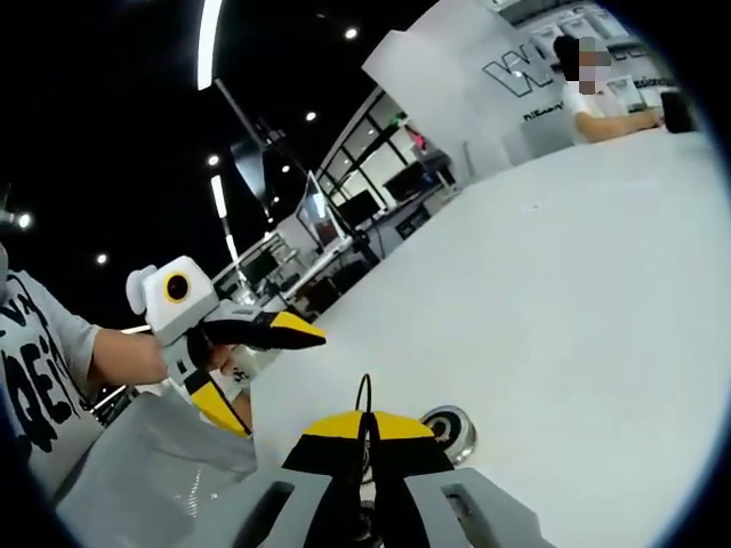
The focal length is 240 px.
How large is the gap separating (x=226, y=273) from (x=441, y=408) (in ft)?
12.826

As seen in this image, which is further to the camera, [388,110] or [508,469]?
[388,110]

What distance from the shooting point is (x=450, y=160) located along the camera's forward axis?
175.1cm

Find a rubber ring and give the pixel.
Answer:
(366,394)

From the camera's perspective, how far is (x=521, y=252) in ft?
0.836

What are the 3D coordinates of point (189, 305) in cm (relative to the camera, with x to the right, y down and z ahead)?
(-16.1, 1.5, 17.3)

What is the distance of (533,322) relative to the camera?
16.5 centimetres

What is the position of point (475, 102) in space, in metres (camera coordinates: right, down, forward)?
(0.782, -1.363, 1.230)

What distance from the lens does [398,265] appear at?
54.4 centimetres

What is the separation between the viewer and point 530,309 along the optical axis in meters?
0.178

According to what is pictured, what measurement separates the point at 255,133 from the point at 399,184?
78.84 inches

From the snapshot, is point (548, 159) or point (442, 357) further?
point (548, 159)

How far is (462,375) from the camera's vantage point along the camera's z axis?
0.178 m

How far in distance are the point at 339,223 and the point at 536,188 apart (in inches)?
19.85

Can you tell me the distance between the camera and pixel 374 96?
221.1 centimetres

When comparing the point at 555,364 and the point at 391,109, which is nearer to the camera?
the point at 555,364

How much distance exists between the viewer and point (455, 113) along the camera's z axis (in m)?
1.413

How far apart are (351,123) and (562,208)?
3.197 m
